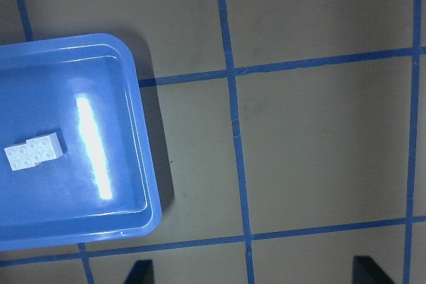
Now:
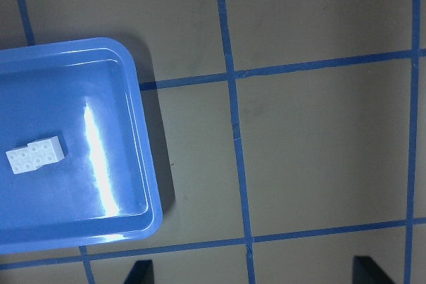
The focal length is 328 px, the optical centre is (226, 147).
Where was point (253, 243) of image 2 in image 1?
[253, 241]
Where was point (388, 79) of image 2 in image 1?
[388, 77]
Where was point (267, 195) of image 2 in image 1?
[266, 193]
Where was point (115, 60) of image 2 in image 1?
[114, 57]
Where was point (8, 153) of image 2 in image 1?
[6, 149]
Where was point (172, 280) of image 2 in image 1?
[171, 277]
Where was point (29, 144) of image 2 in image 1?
[27, 140]
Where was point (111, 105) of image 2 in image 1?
[110, 102]
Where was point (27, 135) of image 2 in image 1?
[26, 132]
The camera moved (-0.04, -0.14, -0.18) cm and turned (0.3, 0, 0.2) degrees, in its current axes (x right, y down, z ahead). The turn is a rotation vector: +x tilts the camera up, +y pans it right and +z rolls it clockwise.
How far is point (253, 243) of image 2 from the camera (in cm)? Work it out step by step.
In image 1: (253, 241)
Lens distortion: small
Corrected for the turn = (253, 241) rotated by (-0.3, 0, -0.2) degrees = (253, 243)
Parallax in x = 253 − 253 = 0 px, too small to triangulate
Depth ≈ 48.8 cm
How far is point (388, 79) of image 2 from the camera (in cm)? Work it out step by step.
In image 1: (388, 77)
Lens distortion: small
Corrected for the turn = (388, 77) rotated by (-0.3, 0, -0.2) degrees = (388, 78)
Parallax in y = 78 − 79 = -1 px, too small to triangulate
Depth ≈ 42.6 cm
